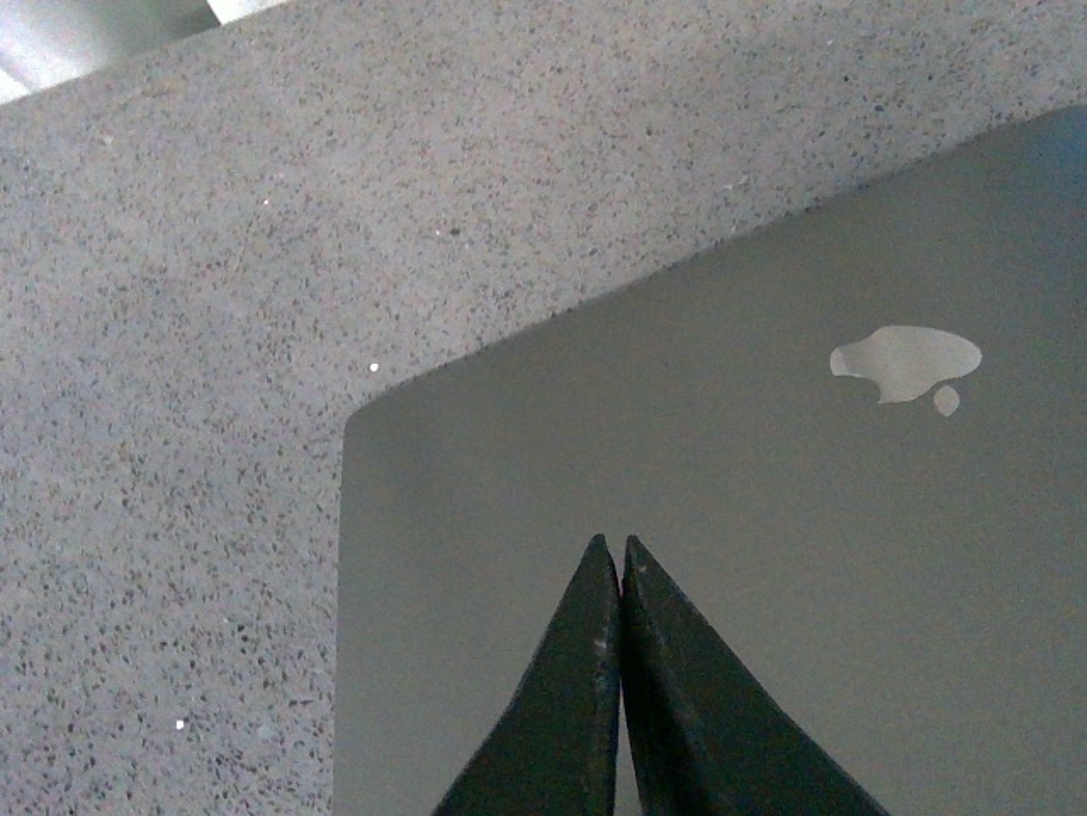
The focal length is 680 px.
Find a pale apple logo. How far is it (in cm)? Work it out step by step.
Pixel: (904, 362)
Opposite edges: (832, 351), (966, 377)
Apparent size = sqrt((966 - 832)**2 + (377 - 351)**2) = 136 px
Real size ~ 4.4 cm
Distance = focal length * real size / apparent size = 680 * 4.4 / 136 = 22.0 cm
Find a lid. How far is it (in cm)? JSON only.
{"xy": [748, 561], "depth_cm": 21.4}
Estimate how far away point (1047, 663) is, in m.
0.19
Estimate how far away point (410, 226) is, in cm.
28.0
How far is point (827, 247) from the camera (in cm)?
25.1
